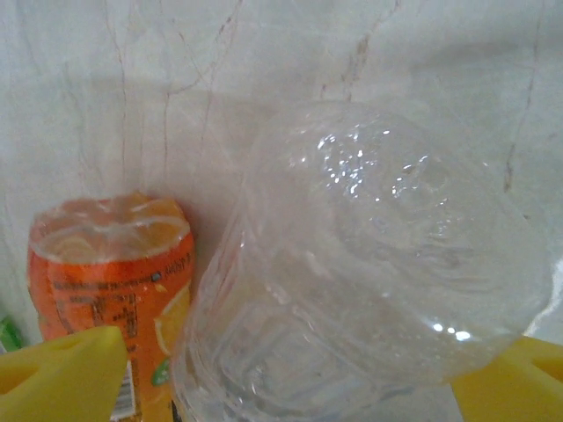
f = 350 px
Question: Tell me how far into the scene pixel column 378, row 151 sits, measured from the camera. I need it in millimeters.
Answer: Estimated at 114mm.

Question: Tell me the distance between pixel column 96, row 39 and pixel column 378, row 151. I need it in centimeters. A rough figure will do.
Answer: Straight line: 14cm.

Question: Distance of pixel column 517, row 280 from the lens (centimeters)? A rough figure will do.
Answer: Roughly 11cm from the viewpoint.

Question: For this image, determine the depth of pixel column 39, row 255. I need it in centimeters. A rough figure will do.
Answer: Depth: 11cm.

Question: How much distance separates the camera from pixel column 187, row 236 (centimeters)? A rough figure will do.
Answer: That's 14cm.

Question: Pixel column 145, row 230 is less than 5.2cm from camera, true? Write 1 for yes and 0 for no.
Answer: 0

